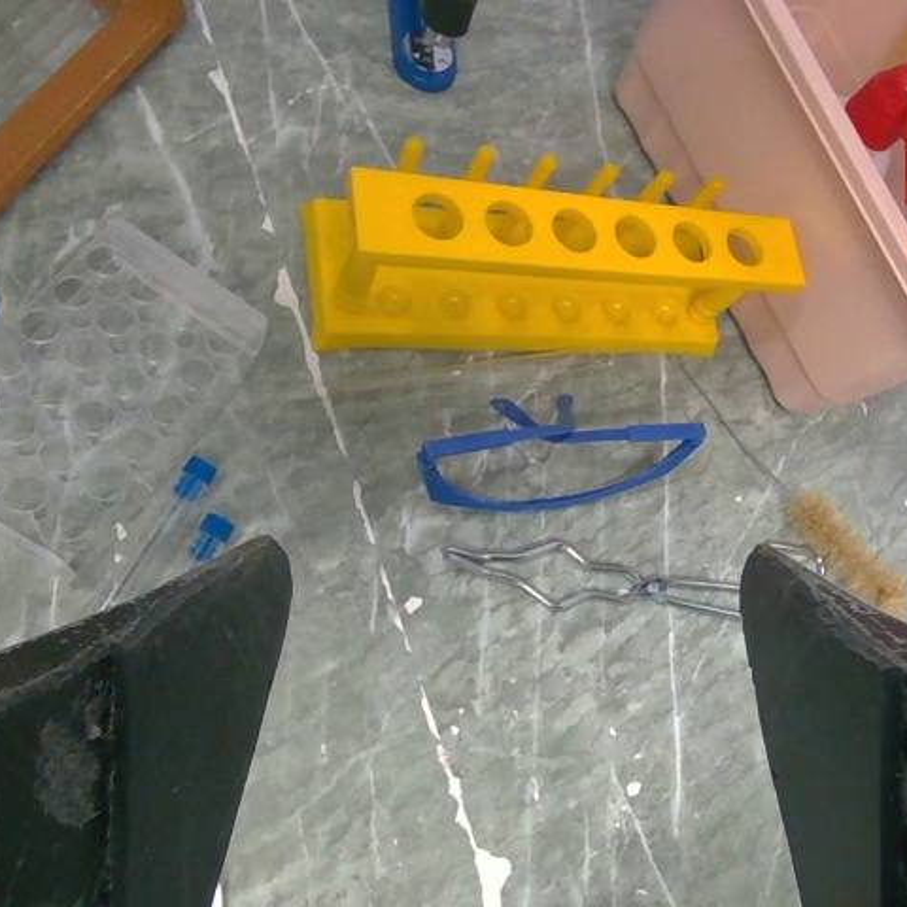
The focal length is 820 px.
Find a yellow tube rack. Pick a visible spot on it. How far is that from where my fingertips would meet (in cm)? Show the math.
Where the fingertips would meet: pixel (512, 554), depth ≈ 14.9 cm
Yellow tube rack: pixel (467, 263), depth ≈ 34.1 cm
Forward = object depth - fingertip depth = 34.1 - 14.9 = 19.2 cm
Right of the fingertips ≈ -2.7 cm
Down from the fingertips ≈ -9.9 cm
Total distance = sqrt(forward^2 + right^2 + down^2) = sqrt(19.2^2 + (-2.7)^2 + (-9.9)^2) = 21.8 cm
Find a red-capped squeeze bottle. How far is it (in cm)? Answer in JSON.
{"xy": [890, 102], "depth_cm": 40.9}
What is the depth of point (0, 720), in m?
0.070
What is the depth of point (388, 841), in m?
0.349
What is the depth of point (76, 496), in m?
0.336
